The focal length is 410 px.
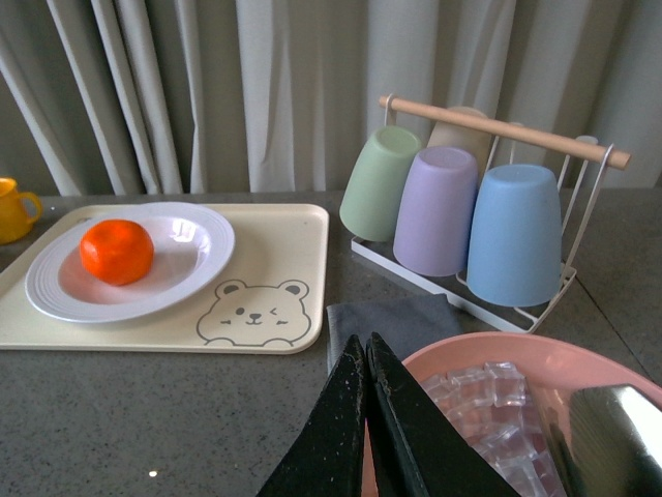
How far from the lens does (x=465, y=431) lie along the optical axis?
0.26 meters

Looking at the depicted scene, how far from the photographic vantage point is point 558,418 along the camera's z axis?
26.2cm

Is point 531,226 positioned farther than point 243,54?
No

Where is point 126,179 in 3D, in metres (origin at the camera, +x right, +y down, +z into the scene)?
(-0.321, -0.116, 0.643)

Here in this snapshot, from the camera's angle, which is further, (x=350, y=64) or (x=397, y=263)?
(x=350, y=64)

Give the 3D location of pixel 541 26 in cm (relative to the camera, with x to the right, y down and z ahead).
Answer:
(26.4, -28.5, 51.2)

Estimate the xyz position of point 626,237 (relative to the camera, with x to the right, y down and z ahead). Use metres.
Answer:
(0.391, -0.021, 0.541)

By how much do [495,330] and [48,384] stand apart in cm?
41.7

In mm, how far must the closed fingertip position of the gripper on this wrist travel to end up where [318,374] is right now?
278

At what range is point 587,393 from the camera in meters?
0.26

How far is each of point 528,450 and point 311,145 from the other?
0.48m

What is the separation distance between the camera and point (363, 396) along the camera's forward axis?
3.15 inches

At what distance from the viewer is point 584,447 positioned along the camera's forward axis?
0.25 m

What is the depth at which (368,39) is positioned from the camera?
53.6 cm

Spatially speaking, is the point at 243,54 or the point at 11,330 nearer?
the point at 11,330

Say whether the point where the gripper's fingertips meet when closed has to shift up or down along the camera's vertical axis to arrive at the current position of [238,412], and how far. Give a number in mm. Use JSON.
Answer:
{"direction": "down", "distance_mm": 107}

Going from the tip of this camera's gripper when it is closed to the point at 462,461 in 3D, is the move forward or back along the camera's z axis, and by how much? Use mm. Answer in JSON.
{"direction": "back", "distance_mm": 38}

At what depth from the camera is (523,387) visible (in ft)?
0.86

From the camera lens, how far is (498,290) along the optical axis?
35.0 cm

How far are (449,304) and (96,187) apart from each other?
594mm

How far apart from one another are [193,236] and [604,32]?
60.9 centimetres

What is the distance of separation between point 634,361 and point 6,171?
875 mm

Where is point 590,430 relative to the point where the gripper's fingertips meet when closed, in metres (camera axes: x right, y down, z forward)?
(0.152, 0.086, 0.151)

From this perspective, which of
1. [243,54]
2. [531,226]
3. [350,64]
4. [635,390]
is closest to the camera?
[635,390]

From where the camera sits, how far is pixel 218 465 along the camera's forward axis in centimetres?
29.7

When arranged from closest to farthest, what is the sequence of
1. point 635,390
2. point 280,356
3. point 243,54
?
point 635,390
point 280,356
point 243,54

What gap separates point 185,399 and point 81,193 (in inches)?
18.94
